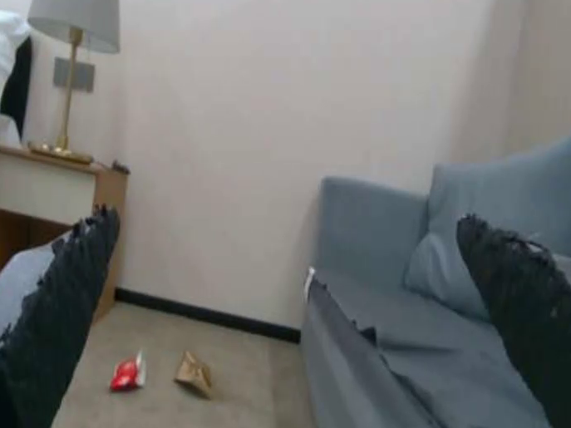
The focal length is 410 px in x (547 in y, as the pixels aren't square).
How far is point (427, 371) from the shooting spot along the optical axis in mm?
679

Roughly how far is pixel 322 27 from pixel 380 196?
0.61m

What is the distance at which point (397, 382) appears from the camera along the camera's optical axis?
0.64 metres

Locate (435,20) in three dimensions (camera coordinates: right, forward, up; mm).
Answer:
(653, 1836, 635)

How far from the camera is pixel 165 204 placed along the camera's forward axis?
1.77 m

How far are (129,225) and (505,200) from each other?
4.754 feet

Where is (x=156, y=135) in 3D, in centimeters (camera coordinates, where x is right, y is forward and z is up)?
(-57.5, 176.8, 26.2)

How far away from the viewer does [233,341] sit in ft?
5.45

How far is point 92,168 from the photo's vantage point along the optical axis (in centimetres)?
135.7

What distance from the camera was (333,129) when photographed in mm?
1820

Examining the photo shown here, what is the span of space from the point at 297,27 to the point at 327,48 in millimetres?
148

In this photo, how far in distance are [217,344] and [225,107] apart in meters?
0.77

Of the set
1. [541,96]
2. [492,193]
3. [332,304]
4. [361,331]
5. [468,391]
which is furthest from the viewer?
[541,96]

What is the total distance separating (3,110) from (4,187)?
436 mm

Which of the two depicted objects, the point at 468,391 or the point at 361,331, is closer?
the point at 468,391

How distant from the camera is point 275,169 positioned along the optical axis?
5.935 feet

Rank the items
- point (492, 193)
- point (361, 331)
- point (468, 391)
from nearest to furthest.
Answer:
point (468, 391) < point (361, 331) < point (492, 193)

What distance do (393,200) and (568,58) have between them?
0.70 meters

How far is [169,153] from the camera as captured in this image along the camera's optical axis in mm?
1773

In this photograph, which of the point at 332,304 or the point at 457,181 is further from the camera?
the point at 457,181

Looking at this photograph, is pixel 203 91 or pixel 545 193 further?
pixel 203 91

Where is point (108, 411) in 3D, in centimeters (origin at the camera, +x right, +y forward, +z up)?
(-45.6, 100.1, -38.3)

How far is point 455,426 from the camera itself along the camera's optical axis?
515mm
